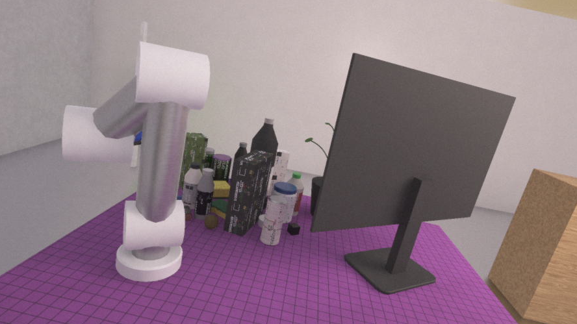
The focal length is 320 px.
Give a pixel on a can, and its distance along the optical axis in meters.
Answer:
[273, 220], 0.877 meters

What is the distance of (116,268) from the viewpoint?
2.239ft

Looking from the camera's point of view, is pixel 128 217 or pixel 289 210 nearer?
pixel 128 217

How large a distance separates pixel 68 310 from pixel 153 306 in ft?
0.448

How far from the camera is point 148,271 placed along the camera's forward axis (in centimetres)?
66.0

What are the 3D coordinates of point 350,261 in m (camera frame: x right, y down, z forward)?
(0.169, 0.274, 0.888)

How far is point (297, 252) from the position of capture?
901mm

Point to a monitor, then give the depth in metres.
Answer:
(403, 160), 0.776 metres

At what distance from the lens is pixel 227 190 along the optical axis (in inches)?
44.69

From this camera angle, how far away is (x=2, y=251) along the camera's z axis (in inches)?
70.84

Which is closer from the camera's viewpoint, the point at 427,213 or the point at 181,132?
the point at 181,132

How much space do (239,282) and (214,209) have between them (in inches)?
13.35

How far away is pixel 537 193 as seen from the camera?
7.553 ft

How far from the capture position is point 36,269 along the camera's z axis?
0.643 metres

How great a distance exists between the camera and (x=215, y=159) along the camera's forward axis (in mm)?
1214

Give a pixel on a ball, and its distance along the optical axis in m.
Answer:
(211, 222), 0.905 m

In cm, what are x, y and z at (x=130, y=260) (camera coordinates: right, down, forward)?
(-32.7, 20.4, 67.3)

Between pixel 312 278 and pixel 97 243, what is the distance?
0.517 m

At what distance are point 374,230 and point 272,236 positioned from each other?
431mm

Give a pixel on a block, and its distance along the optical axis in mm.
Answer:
(294, 228), 981 mm

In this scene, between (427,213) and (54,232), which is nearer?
(427,213)
